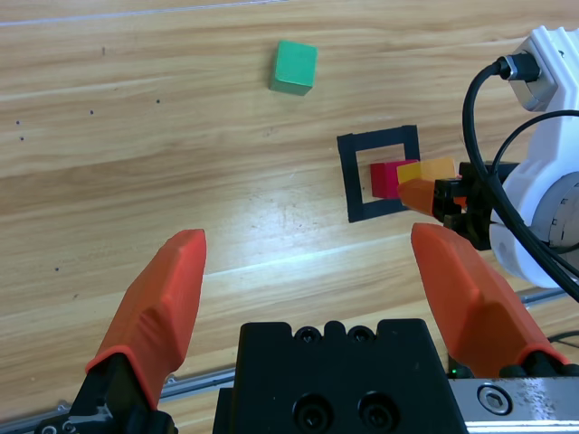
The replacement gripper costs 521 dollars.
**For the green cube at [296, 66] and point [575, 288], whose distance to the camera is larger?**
green cube at [296, 66]

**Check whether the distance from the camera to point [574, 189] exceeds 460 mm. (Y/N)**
N

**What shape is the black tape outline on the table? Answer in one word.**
Square

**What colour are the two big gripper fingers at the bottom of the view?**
They are orange-red.

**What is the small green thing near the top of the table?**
It is a small cube-shaped block.

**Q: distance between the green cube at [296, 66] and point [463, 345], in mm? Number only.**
320

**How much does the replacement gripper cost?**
The replacement gripper costs 521 dollars.

